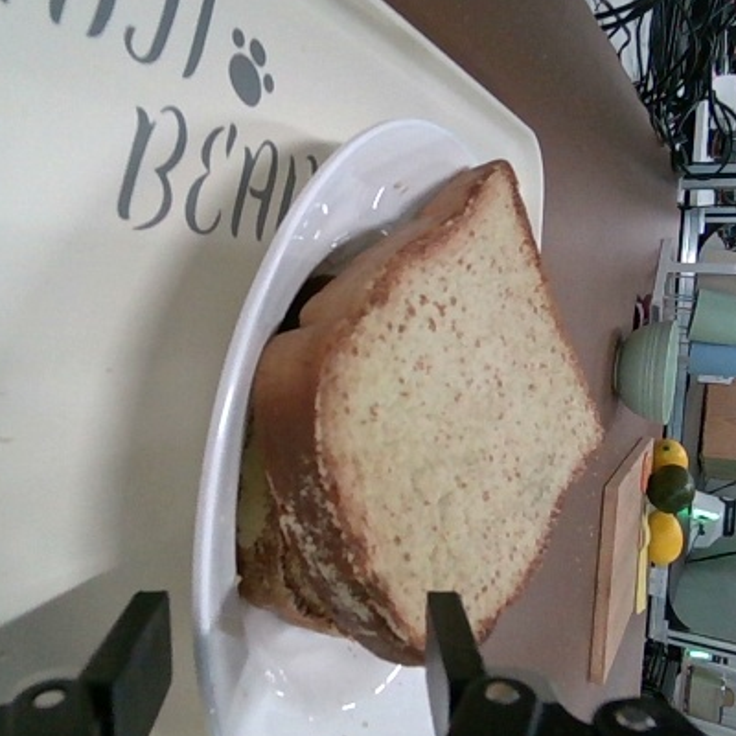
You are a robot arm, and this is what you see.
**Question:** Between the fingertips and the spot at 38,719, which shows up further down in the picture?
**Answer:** The spot at 38,719.

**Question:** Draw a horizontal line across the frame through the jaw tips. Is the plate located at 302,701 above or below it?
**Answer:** Below.

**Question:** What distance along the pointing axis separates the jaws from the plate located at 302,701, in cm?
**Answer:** 5.7 cm forward.

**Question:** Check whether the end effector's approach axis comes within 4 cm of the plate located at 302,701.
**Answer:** No

